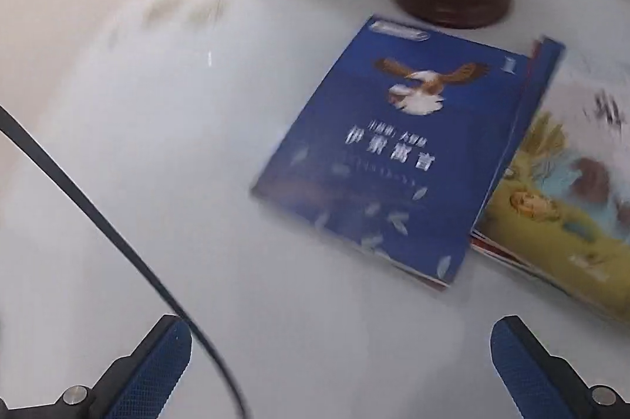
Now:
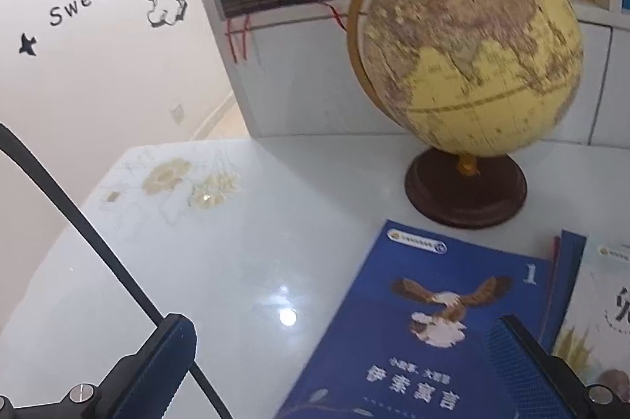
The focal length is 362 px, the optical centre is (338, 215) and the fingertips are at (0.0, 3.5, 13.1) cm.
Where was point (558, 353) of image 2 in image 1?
[534, 133]
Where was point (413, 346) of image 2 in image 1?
[391, 112]
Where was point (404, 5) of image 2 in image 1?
out of view
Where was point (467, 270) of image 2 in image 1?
[447, 56]
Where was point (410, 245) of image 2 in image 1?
[392, 34]
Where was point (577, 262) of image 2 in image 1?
[556, 63]
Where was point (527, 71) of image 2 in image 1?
out of view
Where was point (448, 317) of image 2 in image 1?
[426, 90]
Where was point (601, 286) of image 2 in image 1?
[580, 85]
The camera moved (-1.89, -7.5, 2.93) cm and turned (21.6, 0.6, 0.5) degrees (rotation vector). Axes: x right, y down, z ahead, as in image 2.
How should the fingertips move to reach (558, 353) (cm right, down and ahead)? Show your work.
In image 1: (534, 133)
Lens distortion: too large to triangulate
Depth by eye ≈ 21.7 cm
Right of the camera ≈ 16.3 cm
Down from the camera ≈ 10.3 cm
From the fingertips = (right, down, depth) - fingertips = (16.3, 10.3, 21.7) - (0.0, 3.5, 13.1) = (16.3, 6.8, 8.6) cm
Would closing now pinch that exact spot? no
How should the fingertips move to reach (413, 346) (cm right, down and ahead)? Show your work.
In image 1: (391, 112)
Lens distortion: too large to triangulate
Depth by eye ≈ 26.2 cm
Right of the camera ≈ 5.8 cm
Down from the camera ≈ 10.1 cm
From the fingertips = (right, down, depth) - fingertips = (5.8, 10.1, 26.2) - (0.0, 3.5, 13.1) = (5.8, 6.6, 13.1) cm
Would closing now pinch that exact spot? no
